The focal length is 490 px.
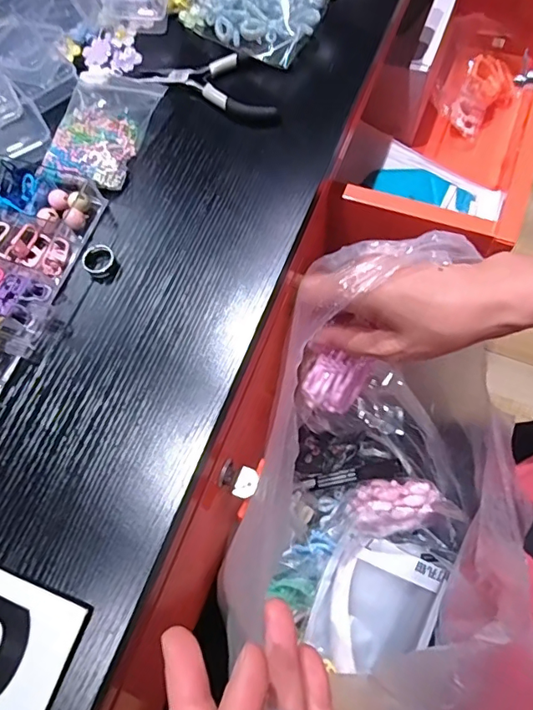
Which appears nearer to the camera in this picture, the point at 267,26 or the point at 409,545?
the point at 267,26

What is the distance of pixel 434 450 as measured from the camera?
1.421ft

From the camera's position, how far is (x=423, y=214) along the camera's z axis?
0.376 meters

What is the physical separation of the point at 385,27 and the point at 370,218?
18.8cm

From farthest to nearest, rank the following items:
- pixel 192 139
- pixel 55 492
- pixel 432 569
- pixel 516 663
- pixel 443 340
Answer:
1. pixel 432 569
2. pixel 192 139
3. pixel 443 340
4. pixel 55 492
5. pixel 516 663

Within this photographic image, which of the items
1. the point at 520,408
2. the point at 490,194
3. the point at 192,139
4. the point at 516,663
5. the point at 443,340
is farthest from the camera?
the point at 520,408

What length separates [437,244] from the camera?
318 mm

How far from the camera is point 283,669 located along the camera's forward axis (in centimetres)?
20.6

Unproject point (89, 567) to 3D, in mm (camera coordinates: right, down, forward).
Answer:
(-91, 110, 254)

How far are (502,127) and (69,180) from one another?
484 millimetres

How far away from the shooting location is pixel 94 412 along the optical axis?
28.5 centimetres

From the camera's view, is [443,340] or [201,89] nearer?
[443,340]

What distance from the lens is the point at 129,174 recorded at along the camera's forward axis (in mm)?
343

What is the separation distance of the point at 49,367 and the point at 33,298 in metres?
0.047

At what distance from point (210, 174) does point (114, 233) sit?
7.7 centimetres

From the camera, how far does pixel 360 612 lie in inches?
15.81

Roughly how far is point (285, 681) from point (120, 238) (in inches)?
10.52

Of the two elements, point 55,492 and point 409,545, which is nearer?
point 55,492

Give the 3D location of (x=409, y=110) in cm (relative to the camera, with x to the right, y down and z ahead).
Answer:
(15.3, -26.1, 52.5)

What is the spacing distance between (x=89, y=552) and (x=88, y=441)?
0.194 ft

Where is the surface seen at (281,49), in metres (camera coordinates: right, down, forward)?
(0.012, -0.228, 0.368)

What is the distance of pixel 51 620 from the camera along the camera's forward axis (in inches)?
9.43

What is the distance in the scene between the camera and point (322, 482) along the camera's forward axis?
1.461ft
